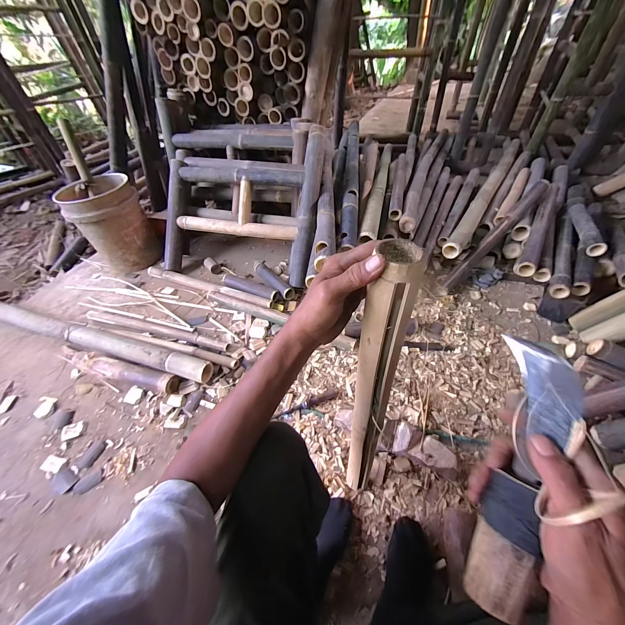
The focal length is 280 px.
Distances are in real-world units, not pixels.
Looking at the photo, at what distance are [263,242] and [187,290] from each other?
0.46 m

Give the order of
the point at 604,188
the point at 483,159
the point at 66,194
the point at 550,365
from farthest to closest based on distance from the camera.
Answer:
the point at 483,159 > the point at 604,188 > the point at 66,194 > the point at 550,365

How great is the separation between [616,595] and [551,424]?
0.364ft

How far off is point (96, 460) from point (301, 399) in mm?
577

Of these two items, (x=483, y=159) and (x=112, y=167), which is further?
(x=483, y=159)

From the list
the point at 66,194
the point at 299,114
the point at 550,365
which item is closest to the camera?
the point at 550,365

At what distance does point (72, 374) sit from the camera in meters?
0.95

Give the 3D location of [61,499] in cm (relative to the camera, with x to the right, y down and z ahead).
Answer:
(-63.5, 47.3, 70.7)

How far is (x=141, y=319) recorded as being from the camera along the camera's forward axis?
1112 mm

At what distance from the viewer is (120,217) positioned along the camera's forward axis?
3.967ft

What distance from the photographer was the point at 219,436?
12.66 inches

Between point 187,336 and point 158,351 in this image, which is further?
point 187,336

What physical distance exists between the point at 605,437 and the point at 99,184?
2047mm

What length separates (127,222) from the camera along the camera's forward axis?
1236 millimetres

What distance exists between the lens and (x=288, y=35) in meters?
1.07

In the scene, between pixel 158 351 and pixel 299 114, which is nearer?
pixel 158 351

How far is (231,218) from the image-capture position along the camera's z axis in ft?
4.16

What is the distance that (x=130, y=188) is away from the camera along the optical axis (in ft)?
4.00

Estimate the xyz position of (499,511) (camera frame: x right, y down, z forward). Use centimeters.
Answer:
(16.8, 17.8, 25.1)

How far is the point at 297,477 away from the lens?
1.233 ft

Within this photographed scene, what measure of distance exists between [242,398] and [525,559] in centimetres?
29.6

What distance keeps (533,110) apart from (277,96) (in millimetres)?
1881

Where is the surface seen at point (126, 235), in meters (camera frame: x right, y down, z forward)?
(-0.829, -0.344, 1.247)
